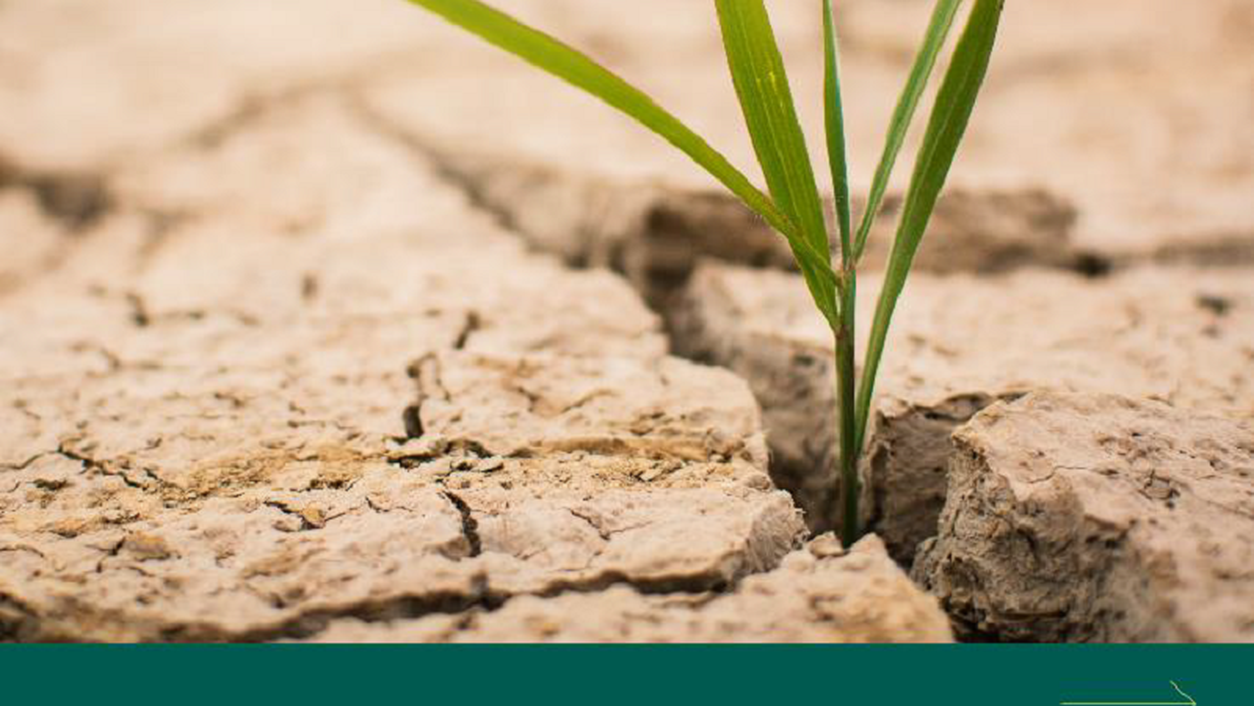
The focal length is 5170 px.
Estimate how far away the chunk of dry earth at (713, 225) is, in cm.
91.9
